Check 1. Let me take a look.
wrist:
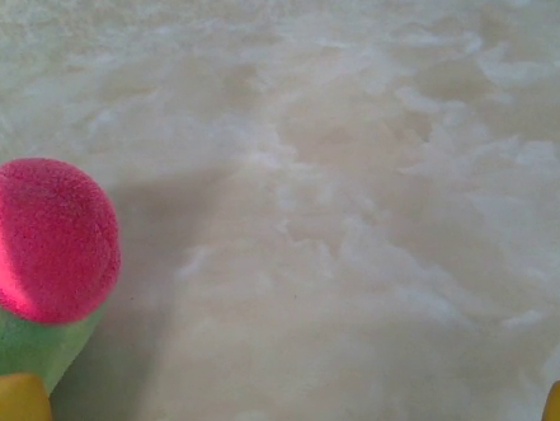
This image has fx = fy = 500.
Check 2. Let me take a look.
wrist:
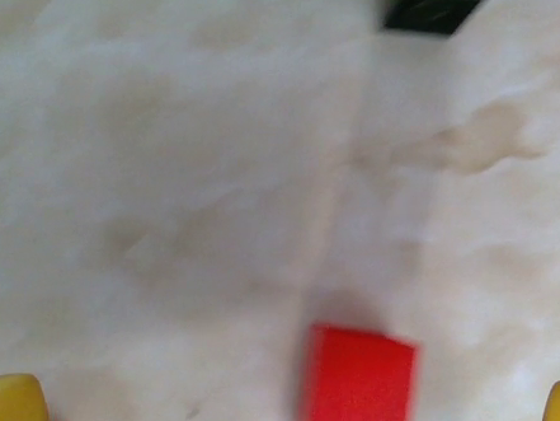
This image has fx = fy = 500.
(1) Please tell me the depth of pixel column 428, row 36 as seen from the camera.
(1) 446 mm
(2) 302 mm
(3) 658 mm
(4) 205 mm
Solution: (4) 205 mm
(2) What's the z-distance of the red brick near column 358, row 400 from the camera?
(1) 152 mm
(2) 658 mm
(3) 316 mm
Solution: (1) 152 mm
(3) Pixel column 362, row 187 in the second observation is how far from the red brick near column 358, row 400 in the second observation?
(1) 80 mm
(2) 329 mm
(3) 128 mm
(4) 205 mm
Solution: (1) 80 mm
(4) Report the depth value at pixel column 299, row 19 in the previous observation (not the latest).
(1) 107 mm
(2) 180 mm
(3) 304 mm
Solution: (3) 304 mm
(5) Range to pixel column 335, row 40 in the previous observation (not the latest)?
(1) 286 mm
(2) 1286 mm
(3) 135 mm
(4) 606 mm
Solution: (1) 286 mm
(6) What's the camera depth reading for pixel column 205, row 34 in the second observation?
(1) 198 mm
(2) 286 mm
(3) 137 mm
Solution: (1) 198 mm
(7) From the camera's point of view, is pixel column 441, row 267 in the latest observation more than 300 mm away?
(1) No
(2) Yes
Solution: (1) No
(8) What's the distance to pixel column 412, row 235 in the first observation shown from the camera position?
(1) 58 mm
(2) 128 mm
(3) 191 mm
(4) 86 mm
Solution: (3) 191 mm
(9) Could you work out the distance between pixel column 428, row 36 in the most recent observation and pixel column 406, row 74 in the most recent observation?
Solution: 19 mm
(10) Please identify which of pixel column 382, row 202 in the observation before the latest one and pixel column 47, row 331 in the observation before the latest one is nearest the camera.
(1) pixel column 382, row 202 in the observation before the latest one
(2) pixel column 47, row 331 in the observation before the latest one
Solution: (2) pixel column 47, row 331 in the observation before the latest one
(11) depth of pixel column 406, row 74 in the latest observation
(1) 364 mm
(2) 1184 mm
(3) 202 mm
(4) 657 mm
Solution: (3) 202 mm
